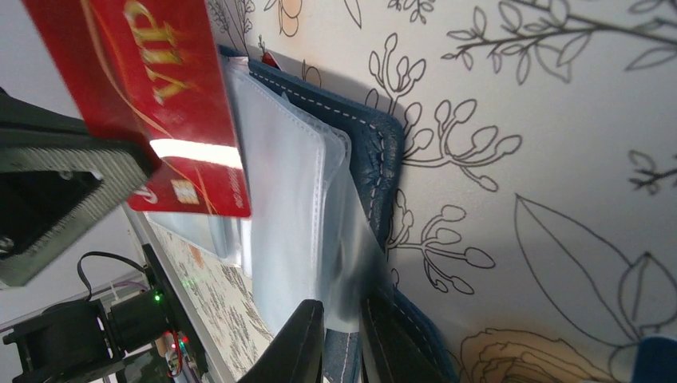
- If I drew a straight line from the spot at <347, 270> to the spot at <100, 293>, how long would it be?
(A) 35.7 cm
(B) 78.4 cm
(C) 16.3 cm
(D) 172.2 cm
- B
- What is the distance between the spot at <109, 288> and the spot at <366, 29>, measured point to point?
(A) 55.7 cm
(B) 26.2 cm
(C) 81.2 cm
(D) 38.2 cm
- C
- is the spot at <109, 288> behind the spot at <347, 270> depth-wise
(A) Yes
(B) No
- A
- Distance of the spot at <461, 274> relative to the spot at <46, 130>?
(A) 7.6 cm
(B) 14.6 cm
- B
